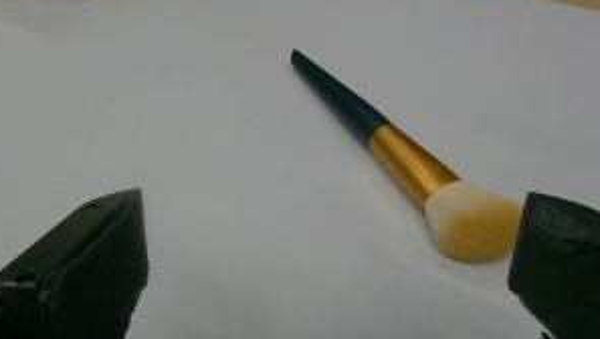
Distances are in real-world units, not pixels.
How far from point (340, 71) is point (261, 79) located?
50mm

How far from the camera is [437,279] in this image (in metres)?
0.172

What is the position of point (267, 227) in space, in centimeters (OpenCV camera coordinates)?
(-1.4, 2.5, 19.1)

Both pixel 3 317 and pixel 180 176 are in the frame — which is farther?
pixel 180 176

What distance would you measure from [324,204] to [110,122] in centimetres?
13.3

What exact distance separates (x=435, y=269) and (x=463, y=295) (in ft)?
0.047

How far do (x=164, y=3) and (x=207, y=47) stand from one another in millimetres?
85

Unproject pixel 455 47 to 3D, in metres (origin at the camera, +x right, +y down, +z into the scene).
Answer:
(0.104, -0.081, 0.302)

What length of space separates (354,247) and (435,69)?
150mm

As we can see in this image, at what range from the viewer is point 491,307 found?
163 millimetres

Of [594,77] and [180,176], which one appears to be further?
[594,77]

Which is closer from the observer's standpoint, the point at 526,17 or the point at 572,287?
the point at 572,287

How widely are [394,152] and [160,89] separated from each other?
148mm

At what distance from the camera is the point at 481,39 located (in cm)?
30.9

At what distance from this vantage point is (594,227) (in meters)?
0.075

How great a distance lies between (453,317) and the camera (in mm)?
160

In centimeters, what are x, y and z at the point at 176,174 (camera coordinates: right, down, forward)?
(-6.1, 0.3, 21.4)

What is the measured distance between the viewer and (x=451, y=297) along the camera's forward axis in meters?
0.166

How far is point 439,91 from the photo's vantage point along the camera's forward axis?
0.265 metres

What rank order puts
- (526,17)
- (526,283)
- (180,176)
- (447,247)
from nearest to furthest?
(526,283) < (447,247) < (180,176) < (526,17)

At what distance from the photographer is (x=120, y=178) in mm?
212

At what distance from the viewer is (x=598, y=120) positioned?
0.803 ft

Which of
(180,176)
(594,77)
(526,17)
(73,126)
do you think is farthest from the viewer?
(526,17)
